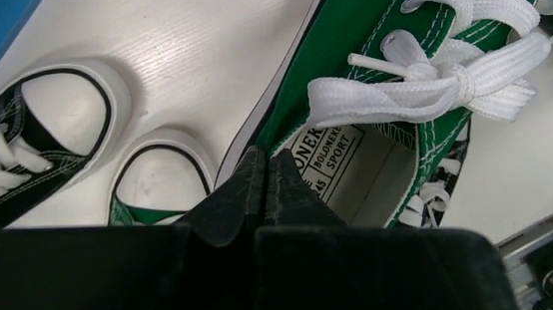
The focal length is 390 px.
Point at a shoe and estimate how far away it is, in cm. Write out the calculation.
Position in the image: (54, 125)
Endpoints: (3, 90), (64, 189)
Span in pixels = √((64 − 3)² + (189 − 90)²) = 116 px
Physical span ≈ 8.6 cm
Depth = focal length × physical span ÷ span in pixels = 390 × 8.6 ÷ 116 = 28.9 cm
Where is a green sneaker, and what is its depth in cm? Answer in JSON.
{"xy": [165, 175], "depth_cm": 29.7}
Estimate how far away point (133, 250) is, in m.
0.033
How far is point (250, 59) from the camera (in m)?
0.328
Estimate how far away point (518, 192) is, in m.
0.374
